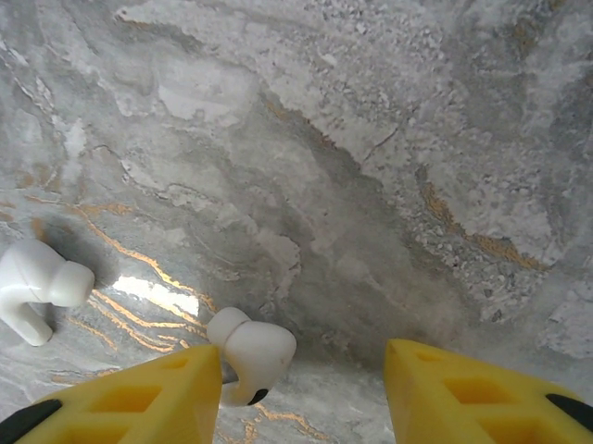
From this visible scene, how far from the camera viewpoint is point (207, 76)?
86 millimetres

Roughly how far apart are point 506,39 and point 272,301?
0.269ft

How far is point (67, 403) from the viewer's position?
63 millimetres

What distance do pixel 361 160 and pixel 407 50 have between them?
26 millimetres

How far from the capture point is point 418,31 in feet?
0.259

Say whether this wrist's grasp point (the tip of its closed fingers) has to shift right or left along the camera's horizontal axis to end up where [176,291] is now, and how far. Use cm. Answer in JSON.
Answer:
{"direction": "left", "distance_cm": 3.5}

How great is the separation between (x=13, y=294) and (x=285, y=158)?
0.076m

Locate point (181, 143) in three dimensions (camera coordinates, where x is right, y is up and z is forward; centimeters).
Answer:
(-2.9, 2.0, 9.1)

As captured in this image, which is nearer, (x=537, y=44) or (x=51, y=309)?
(x=537, y=44)

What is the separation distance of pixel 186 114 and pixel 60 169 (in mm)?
39

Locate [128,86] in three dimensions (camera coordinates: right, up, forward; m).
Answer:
(-0.042, 0.034, 0.089)

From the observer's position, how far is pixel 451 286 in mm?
90

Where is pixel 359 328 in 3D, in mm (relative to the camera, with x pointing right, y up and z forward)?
(16, -28, 96)

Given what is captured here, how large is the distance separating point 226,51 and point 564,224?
0.089 meters

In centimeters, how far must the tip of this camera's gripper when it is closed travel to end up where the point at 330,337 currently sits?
1.0

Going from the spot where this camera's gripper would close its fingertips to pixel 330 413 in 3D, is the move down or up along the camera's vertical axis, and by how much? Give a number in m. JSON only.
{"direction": "down", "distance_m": 0.019}

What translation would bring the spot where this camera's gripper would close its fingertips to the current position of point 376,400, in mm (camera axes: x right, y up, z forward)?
(21, -14, 6)

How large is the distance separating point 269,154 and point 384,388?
70mm

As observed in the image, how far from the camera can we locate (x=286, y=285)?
95 mm

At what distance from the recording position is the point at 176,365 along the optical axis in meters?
0.079

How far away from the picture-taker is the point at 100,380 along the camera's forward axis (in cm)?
7.1

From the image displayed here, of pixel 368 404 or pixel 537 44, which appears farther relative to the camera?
pixel 368 404

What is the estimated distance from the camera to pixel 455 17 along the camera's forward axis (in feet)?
0.254

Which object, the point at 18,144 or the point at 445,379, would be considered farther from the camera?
the point at 18,144

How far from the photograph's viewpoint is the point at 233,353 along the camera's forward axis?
0.089 meters
